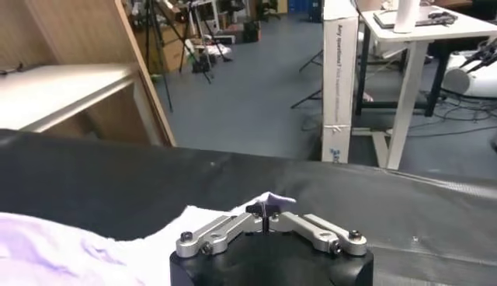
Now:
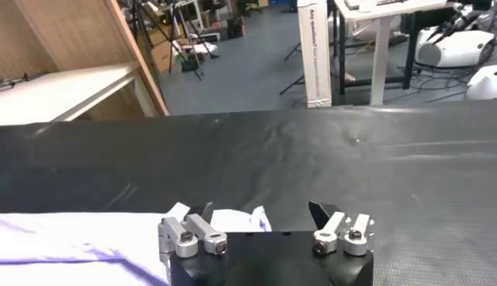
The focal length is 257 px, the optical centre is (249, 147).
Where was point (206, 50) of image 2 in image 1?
[219, 53]
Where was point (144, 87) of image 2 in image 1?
[143, 92]
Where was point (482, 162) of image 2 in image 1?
out of view
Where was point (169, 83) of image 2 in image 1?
[177, 84]
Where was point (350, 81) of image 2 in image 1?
[368, 101]
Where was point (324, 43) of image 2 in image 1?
[351, 64]
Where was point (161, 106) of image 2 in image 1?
[161, 115]
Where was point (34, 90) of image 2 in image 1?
[22, 84]
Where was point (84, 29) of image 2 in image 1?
[87, 22]
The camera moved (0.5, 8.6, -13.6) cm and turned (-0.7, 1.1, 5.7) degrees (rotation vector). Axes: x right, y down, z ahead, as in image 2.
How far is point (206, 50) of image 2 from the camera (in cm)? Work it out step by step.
Match in image 1: (219, 53)
Lens distortion: small
Corrected for the turn = (219, 53) rotated by (0.7, -1.1, -5.7) degrees = (204, 53)
Parallax in y = 53 - 50 = 3 px, too small to triangulate
Depth by eye ~ 405.1 cm
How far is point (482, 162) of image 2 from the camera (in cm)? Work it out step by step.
Match in image 1: out of view, so can't triangulate
Depth by eye ~ 32.3 cm
